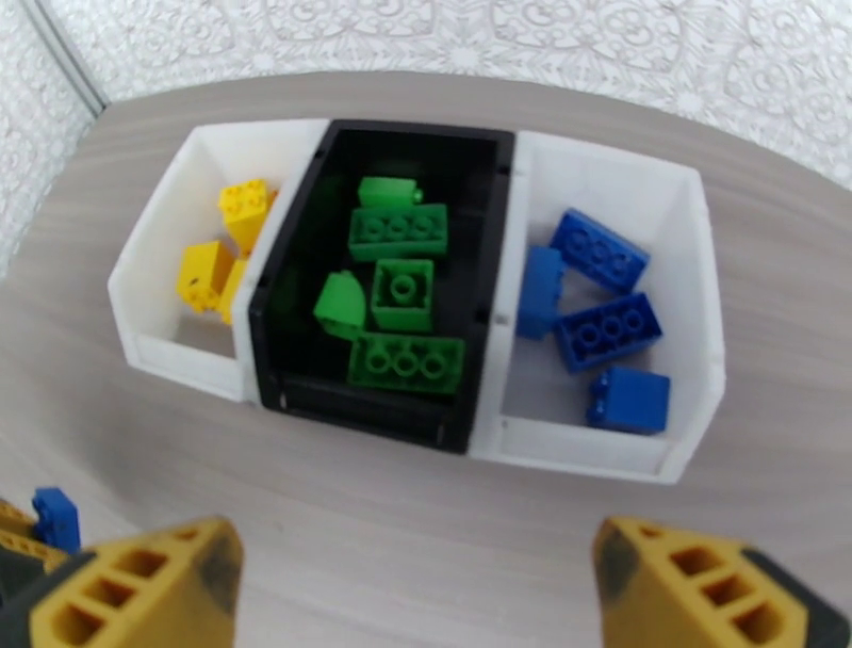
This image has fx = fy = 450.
Moving the center of a region of interest from the yellow lego at pixel <208, 261> over to the blue brick at pixel <590, 246>, is the horizontal move to the left or right?

Right.

Which side of the blue brick at pixel <590, 246> is the midpoint between the blue brick at pixel <590, 246> and the yellow lego at pixel <208, 261>, left or right?

Left.

